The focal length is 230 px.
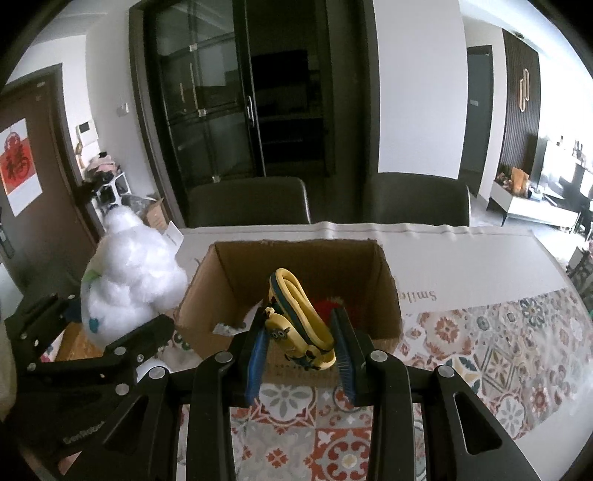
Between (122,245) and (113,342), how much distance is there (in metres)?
0.054

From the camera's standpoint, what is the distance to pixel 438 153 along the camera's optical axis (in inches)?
45.30

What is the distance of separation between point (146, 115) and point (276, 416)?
1.785 metres

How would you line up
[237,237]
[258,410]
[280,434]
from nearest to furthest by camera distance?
[280,434]
[258,410]
[237,237]

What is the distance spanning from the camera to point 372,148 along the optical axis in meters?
1.200

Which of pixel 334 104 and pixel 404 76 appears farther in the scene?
pixel 334 104

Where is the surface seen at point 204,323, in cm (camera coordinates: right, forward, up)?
(-12.5, 27.0, -9.0)

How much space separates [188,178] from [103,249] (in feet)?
5.659

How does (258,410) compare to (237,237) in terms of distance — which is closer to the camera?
(258,410)

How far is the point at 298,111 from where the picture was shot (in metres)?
1.269

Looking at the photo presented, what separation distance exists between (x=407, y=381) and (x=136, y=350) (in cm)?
12.8

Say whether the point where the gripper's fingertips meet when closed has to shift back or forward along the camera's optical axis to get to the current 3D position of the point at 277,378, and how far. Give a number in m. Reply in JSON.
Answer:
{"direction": "forward", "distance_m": 0.139}

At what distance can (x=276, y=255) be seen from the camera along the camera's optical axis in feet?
1.038

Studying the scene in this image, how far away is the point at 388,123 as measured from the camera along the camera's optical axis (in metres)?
1.083

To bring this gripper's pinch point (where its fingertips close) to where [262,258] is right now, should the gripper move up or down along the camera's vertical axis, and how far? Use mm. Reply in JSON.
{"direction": "up", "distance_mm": 31}

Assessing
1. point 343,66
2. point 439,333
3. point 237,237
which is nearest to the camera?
point 439,333

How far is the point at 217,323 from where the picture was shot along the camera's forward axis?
308 millimetres

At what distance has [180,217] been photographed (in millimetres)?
1686

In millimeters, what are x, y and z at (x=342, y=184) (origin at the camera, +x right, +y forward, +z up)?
(308, 1590, 510)

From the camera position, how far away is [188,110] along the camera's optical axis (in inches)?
46.62

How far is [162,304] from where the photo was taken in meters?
0.120

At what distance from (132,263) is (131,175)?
1897 millimetres

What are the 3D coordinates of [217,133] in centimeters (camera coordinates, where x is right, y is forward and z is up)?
(-55.2, 129.6, 81.4)

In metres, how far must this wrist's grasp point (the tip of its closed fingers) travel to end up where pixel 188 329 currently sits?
0.142

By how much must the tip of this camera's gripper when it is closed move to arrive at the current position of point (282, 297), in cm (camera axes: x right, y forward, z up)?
(-1.0, -1.7, 1.5)

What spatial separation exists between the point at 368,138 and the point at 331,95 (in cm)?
38.4

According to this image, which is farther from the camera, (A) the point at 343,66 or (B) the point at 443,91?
(A) the point at 343,66
